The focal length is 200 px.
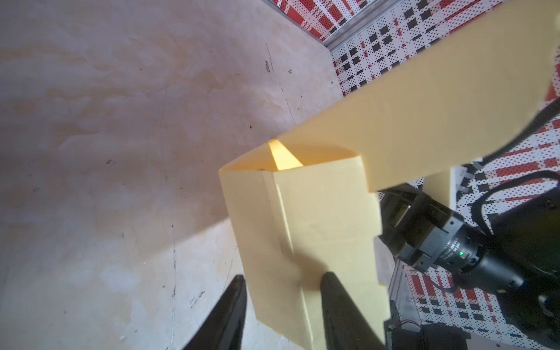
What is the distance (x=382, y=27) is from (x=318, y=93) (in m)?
0.34

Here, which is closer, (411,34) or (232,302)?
(232,302)

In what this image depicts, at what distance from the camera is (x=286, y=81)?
1.317 ft

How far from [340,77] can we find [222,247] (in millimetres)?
697

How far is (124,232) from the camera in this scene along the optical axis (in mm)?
156

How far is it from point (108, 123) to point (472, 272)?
0.38 meters

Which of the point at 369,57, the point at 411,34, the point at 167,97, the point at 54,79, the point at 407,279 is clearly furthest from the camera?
the point at 407,279

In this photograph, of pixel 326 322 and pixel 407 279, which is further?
pixel 407 279

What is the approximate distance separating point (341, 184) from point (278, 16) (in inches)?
19.39

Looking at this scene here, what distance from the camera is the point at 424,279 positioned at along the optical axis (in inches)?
26.43

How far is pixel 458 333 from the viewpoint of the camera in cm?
36.3

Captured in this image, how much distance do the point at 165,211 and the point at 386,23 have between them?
0.77 meters

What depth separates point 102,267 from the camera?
0.467 ft

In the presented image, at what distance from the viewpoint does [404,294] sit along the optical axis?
2.071 ft

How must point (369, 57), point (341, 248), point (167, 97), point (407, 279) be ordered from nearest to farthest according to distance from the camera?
point (341, 248)
point (167, 97)
point (369, 57)
point (407, 279)

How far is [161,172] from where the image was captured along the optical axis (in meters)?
0.19

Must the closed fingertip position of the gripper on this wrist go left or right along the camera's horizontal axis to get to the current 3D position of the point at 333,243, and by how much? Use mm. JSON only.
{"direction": "right", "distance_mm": 25}

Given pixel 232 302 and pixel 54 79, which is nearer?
pixel 232 302

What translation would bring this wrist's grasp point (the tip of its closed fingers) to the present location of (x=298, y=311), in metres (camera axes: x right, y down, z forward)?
(0.008, 0.017, 0.009)

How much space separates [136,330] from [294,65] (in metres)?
0.47

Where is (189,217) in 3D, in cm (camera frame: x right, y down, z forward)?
(-9.4, 4.2, 19.6)

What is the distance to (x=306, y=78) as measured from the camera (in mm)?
477

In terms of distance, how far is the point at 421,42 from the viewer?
57.3 centimetres

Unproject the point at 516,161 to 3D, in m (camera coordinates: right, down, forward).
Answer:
(0.595, -0.028, 0.504)

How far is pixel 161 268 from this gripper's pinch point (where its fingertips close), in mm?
131

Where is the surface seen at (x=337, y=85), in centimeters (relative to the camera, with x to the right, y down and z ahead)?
(17.3, -26.6, 64.3)

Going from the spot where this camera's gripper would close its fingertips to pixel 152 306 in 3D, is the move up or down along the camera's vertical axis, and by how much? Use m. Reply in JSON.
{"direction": "down", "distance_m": 0.049}
